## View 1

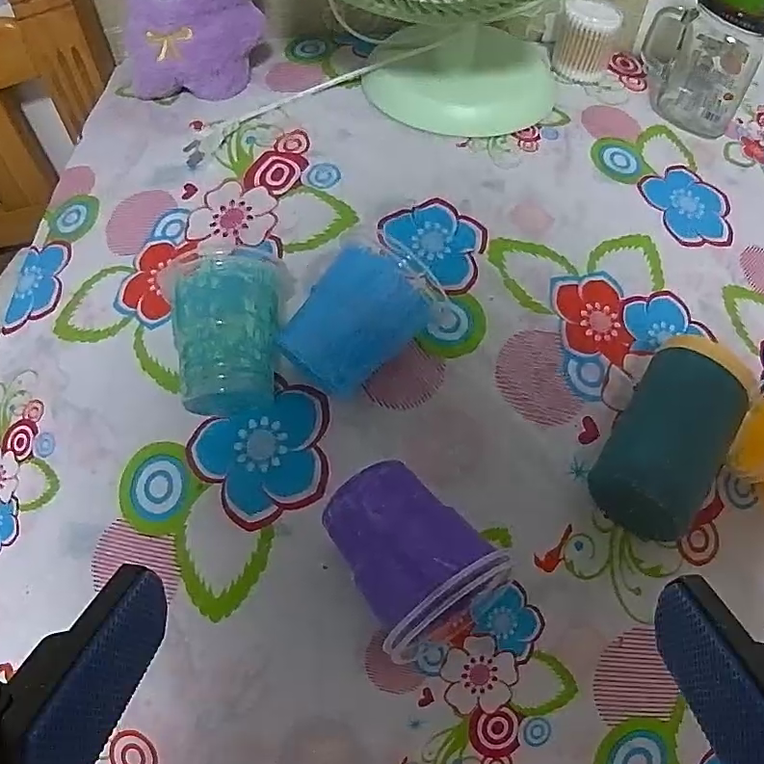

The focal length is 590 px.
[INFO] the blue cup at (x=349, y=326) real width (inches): 3.4
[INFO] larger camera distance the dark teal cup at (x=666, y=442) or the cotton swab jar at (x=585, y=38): cotton swab jar
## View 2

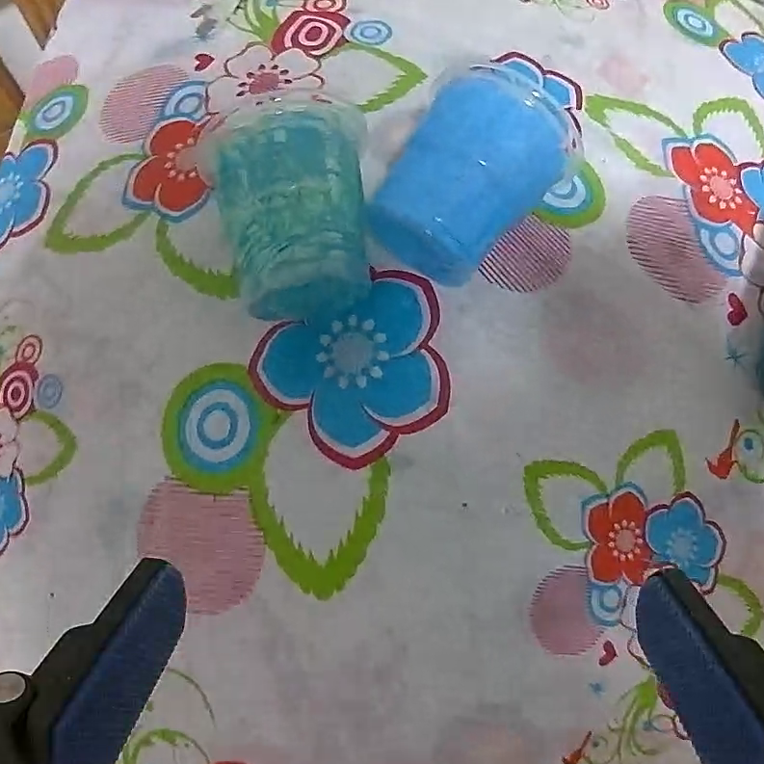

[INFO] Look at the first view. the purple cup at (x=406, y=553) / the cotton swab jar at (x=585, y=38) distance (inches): 18.6
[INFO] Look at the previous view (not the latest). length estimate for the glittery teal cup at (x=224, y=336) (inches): 3.7
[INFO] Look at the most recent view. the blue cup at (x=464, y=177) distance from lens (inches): 8.7
